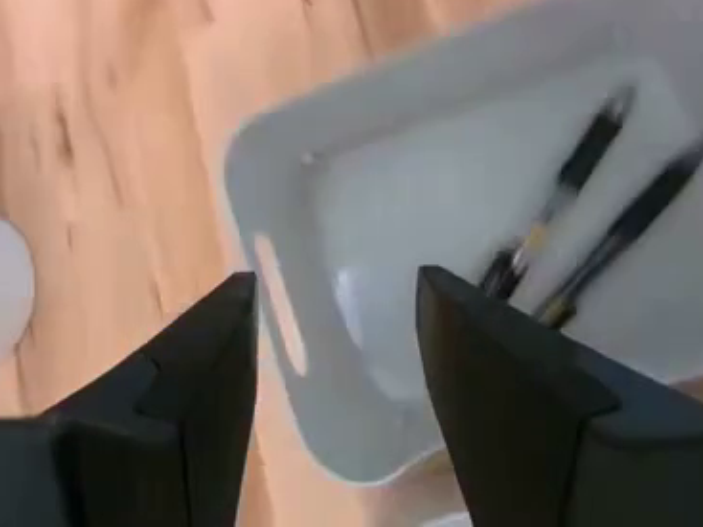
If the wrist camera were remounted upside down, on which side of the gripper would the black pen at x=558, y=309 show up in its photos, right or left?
left
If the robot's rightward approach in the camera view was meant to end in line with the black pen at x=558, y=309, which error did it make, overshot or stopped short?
stopped short
